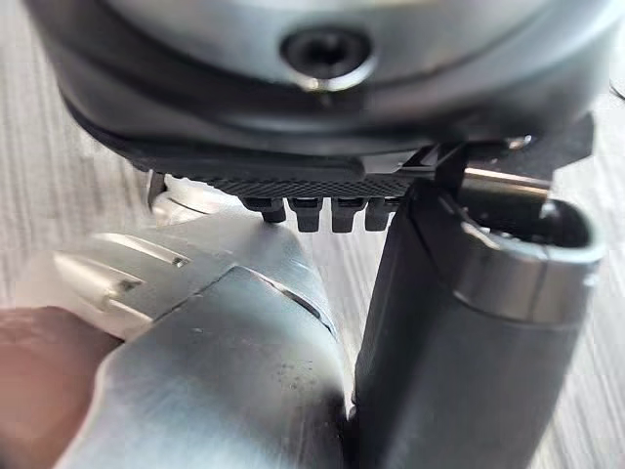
* **the spot at x=179, y=263 depth (centimetres):** 9
* **the spot at x=285, y=176 depth (centimetres):** 7
* **the spot at x=146, y=318 depth (centimetres):** 6
* **the spot at x=306, y=260 depth (centimetres):** 13
